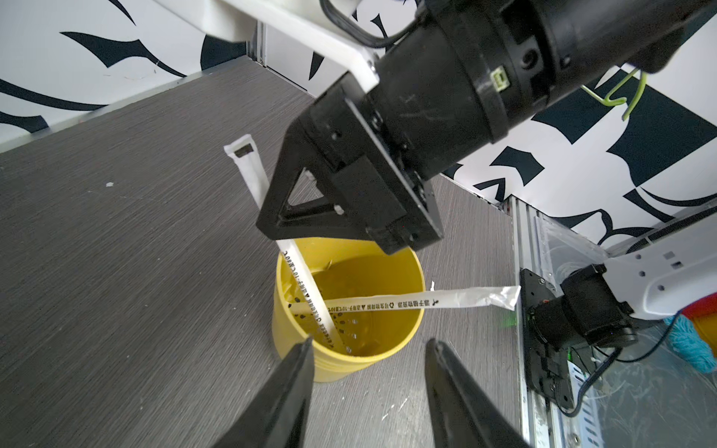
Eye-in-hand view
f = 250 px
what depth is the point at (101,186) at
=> Around 0.312 metres.
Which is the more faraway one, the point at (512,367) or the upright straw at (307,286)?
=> The point at (512,367).
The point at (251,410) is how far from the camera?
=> Around 0.066 metres.
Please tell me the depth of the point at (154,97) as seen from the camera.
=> Around 0.429 metres.
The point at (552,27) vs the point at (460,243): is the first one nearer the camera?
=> Yes.
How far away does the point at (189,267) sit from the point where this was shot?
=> Around 0.294 metres.
